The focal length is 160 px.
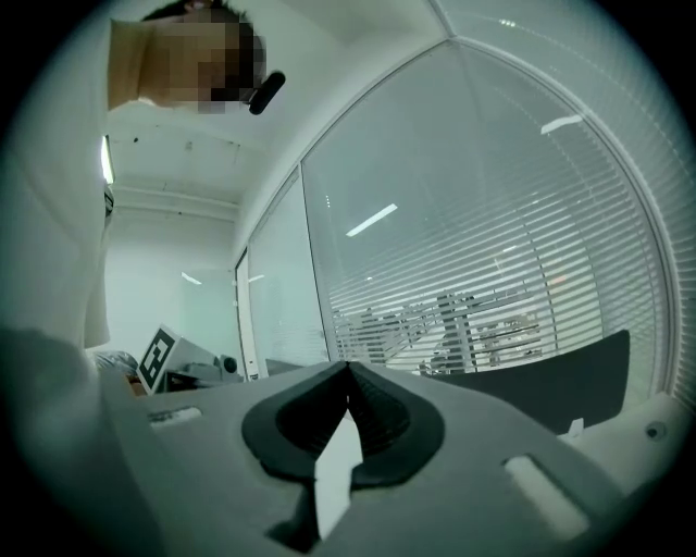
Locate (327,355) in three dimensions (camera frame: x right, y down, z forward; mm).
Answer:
(-96, 359, 727)

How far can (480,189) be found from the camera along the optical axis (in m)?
0.357

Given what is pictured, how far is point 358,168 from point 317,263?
0.510 m

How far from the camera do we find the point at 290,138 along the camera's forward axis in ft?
4.206

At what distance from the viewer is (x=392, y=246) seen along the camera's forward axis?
0.553 m

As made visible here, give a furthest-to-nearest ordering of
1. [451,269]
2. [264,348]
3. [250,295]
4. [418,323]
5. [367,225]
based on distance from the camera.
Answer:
1. [250,295]
2. [264,348]
3. [367,225]
4. [418,323]
5. [451,269]

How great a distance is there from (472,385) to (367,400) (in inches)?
16.55

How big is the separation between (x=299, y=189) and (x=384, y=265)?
885 millimetres

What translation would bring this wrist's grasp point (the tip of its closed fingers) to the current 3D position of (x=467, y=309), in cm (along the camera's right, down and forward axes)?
(32.7, 3.0, 27.7)

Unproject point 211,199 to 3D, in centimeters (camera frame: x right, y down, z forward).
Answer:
(-233.2, -135.2, 216.2)

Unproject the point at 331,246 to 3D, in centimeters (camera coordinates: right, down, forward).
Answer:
(-8.2, -15.5, 77.1)

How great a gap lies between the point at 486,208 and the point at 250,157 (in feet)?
9.240

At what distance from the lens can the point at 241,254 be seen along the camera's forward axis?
2.056 m

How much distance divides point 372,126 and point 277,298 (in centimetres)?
119.0

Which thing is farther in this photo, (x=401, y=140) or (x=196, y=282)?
(x=196, y=282)

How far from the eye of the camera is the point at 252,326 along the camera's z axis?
1540mm

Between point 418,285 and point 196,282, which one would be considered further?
point 196,282

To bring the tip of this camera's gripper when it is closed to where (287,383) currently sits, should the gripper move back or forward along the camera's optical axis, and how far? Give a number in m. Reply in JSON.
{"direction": "back", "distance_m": 0.039}

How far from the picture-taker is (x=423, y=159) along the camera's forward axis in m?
0.471

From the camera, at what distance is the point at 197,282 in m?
1.980

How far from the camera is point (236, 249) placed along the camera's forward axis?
2.249 m

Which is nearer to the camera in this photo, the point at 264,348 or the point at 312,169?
the point at 312,169

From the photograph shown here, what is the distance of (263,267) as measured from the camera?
1384mm

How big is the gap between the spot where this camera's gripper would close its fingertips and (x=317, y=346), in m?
0.746

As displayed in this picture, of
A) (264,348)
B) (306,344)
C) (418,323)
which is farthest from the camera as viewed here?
(264,348)

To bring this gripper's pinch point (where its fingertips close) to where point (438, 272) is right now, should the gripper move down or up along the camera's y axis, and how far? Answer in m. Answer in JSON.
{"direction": "up", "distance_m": 0.071}

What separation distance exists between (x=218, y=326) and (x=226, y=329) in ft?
0.440
